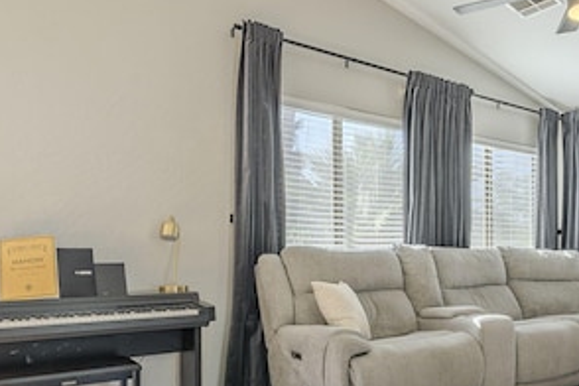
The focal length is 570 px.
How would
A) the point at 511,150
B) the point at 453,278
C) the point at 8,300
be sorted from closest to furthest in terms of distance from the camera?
the point at 8,300
the point at 453,278
the point at 511,150

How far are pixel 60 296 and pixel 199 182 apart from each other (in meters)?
1.11

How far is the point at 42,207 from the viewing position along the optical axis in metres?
3.38

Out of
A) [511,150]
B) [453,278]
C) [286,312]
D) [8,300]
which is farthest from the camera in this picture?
[511,150]

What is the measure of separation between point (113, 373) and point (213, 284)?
3.39 feet

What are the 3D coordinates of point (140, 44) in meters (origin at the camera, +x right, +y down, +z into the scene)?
(-0.83, -0.86, 3.76)

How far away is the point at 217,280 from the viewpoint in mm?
3811

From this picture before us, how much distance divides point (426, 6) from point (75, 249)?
3.21 m

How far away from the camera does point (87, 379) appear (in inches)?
111

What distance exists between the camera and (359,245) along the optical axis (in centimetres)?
443

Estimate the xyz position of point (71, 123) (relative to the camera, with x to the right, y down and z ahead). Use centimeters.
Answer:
(-115, -36, 352)

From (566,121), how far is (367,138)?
257 cm

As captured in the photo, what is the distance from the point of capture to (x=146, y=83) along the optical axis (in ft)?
12.3

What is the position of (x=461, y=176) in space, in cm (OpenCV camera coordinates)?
(151, -15, 480)

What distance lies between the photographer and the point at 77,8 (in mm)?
3611

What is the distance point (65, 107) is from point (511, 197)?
13.0 feet

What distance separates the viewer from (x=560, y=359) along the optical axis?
143 inches

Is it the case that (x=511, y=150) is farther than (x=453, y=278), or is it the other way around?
(x=511, y=150)

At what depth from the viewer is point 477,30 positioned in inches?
189

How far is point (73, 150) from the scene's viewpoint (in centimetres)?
350

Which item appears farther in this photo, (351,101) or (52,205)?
(351,101)

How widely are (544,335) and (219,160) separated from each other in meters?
2.49
